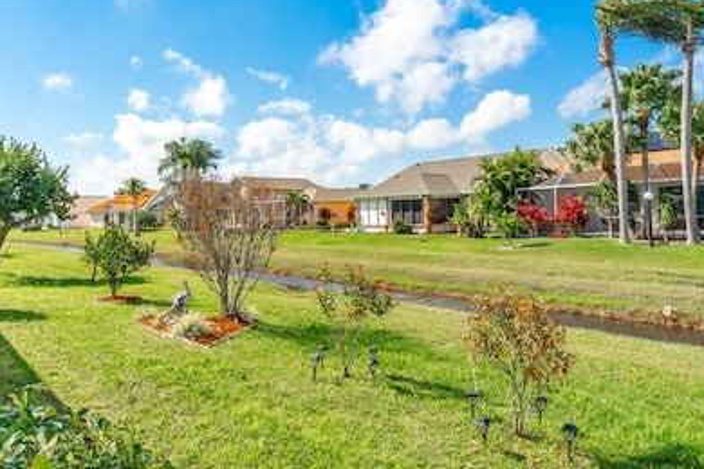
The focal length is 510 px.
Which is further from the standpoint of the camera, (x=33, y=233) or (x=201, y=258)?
(x=33, y=233)

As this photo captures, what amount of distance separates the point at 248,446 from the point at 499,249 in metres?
21.5

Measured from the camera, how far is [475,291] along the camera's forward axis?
16477 mm

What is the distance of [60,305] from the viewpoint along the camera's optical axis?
433 inches

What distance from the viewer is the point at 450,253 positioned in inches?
988

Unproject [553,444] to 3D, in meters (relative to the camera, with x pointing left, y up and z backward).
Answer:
(-1.86, -1.97, -5.26)

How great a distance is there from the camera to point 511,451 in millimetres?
5034

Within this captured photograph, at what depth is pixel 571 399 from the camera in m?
6.62

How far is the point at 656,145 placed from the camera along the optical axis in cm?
3605

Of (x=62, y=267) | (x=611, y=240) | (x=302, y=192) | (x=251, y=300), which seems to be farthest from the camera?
(x=302, y=192)

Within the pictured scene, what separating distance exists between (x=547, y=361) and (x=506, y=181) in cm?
2607

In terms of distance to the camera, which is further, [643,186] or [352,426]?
[643,186]

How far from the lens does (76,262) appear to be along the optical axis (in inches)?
875

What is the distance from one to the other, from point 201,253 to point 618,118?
19.6 meters

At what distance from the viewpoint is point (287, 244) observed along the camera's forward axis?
33.9 metres

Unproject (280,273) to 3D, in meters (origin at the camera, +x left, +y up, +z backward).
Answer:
(3.13, -1.63, -21.71)

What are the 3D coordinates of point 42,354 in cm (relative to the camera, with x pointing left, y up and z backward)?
(456, -177, -710)

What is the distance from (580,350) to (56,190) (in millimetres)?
16759

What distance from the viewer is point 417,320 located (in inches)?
443

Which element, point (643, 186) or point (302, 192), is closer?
point (643, 186)

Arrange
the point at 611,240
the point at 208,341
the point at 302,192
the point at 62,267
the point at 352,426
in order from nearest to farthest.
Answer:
1. the point at 352,426
2. the point at 208,341
3. the point at 62,267
4. the point at 611,240
5. the point at 302,192

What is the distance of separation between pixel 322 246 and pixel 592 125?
15.9 metres

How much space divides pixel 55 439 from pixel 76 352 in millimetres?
6736
